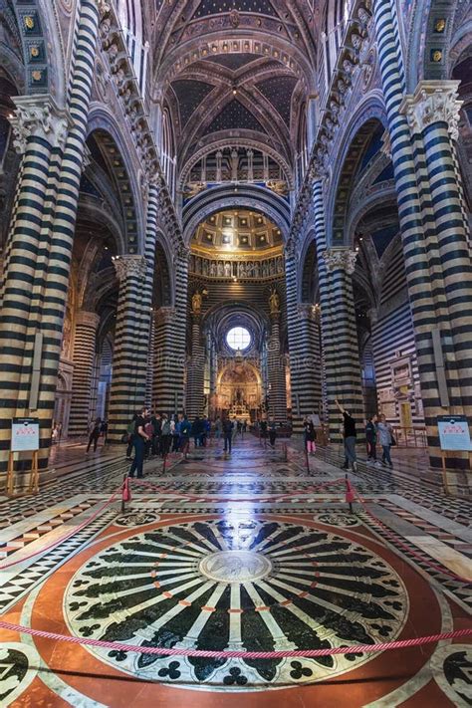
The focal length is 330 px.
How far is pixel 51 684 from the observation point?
70.9 inches

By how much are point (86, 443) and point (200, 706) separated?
19.9 meters

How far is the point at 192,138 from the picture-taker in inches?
1006

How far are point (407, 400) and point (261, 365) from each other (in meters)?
27.8

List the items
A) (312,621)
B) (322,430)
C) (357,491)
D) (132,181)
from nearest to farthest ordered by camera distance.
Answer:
1. (312,621)
2. (357,491)
3. (132,181)
4. (322,430)

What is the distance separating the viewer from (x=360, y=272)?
23.7 metres

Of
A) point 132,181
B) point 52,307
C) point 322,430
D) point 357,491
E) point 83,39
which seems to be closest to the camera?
point 357,491

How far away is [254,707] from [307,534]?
8.47 ft

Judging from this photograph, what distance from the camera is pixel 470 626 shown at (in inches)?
90.2

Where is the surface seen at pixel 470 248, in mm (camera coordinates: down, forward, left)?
(-2525, 7906, -5609)

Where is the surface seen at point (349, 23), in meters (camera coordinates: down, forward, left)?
(-11.96, 11.96, -4.09)

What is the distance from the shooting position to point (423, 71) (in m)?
8.32

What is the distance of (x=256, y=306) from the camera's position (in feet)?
131

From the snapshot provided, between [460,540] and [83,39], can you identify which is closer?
[460,540]

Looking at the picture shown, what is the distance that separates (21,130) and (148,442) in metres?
10.2

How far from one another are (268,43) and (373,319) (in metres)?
19.2

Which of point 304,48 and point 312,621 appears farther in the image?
point 304,48

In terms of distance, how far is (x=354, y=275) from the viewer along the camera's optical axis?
23875 mm

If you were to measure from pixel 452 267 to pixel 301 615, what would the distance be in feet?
25.2

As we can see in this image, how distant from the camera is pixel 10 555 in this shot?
351 cm

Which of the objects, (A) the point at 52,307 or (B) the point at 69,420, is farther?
(B) the point at 69,420

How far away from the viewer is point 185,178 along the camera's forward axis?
26734mm

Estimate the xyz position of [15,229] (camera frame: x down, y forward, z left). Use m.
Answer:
(-2.95, 7.84, 5.23)
